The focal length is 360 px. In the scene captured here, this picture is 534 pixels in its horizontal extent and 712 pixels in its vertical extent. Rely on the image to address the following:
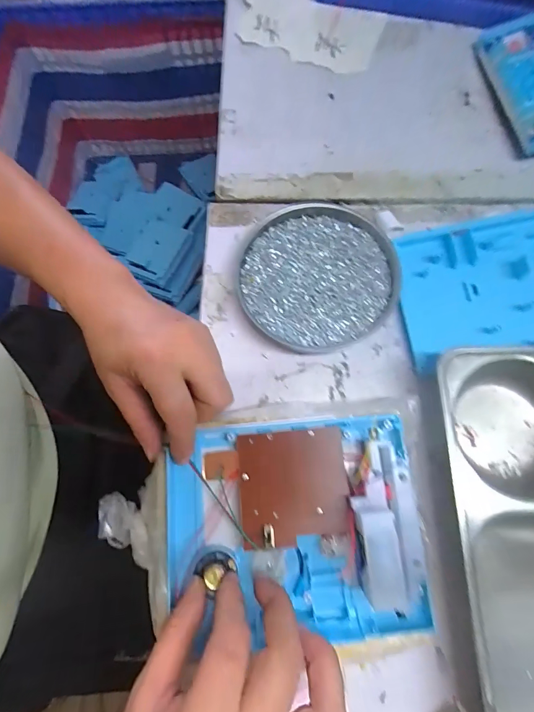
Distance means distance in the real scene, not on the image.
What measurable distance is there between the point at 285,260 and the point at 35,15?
0.983 meters

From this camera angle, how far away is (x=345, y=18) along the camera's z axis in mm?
433

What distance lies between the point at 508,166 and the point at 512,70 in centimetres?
9.5

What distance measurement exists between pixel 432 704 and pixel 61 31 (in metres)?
1.250

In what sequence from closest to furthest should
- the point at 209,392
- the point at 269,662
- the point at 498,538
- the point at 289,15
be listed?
the point at 269,662
the point at 209,392
the point at 498,538
the point at 289,15

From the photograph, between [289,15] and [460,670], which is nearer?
[460,670]

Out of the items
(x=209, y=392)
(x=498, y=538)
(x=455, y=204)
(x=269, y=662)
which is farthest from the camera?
(x=455, y=204)

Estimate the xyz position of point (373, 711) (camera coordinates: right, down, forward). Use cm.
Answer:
(7.2, 23.9, 24.3)

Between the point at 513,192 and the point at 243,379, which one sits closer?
the point at 243,379

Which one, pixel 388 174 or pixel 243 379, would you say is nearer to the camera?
pixel 243 379

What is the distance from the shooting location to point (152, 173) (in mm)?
1180

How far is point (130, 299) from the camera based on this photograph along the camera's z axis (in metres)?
0.263

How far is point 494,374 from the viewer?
0.281 metres

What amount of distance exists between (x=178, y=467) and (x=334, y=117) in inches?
14.80

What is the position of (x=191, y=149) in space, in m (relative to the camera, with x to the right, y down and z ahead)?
(-0.234, -0.643, 1.123)

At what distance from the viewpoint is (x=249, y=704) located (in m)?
0.167

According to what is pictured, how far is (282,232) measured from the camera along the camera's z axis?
1.085 feet

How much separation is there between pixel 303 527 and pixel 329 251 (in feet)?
0.754

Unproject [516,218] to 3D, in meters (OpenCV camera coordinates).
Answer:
(0.219, -0.121, 0.317)

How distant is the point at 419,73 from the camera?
38.1cm

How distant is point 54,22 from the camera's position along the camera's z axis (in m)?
0.804

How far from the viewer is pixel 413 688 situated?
246 millimetres

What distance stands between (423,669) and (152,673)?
18.5 centimetres
